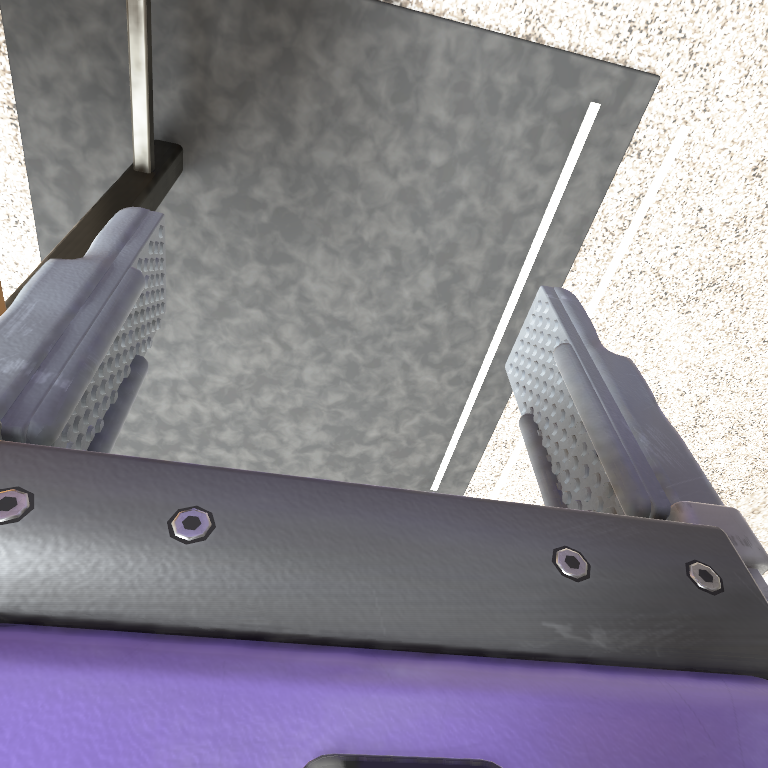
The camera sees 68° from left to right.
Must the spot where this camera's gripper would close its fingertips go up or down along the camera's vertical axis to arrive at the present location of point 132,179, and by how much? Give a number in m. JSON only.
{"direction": "up", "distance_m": 0.324}

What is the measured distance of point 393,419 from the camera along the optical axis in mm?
1633

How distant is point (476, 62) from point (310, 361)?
779 mm

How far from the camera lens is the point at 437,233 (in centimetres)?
128.3

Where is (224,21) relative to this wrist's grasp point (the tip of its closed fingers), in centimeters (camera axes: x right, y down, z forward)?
(-27.5, -62.1, 86.4)

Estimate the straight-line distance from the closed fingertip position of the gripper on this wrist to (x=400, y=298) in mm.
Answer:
1248

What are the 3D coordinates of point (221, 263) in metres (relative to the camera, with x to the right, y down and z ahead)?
(-0.372, -0.276, 1.308)

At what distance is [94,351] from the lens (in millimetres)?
94

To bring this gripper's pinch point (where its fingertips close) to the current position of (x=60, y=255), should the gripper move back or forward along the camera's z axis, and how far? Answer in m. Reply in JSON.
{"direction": "forward", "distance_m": 0.593}

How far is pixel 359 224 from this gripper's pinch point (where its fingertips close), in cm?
116.0

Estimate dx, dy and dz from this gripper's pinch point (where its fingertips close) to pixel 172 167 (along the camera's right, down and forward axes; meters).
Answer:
(-0.393, -0.388, 0.934)

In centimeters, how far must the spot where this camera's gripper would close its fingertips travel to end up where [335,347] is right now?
132.3

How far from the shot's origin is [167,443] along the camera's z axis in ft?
5.438

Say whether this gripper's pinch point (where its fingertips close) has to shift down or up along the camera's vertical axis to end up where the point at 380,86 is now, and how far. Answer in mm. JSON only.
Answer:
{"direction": "up", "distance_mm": 545}

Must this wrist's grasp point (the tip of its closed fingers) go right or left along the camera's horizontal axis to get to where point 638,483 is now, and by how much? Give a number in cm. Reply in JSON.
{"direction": "right", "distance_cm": 5.2}

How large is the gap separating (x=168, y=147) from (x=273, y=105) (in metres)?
0.221

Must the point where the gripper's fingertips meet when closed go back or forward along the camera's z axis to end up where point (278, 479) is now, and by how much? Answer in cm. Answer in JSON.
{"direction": "back", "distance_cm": 8.4}

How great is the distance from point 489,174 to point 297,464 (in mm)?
992

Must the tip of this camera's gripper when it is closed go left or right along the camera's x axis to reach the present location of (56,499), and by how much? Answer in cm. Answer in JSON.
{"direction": "left", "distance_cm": 2.5}

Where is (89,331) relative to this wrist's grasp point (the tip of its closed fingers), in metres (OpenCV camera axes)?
(-0.041, 0.014, -0.056)
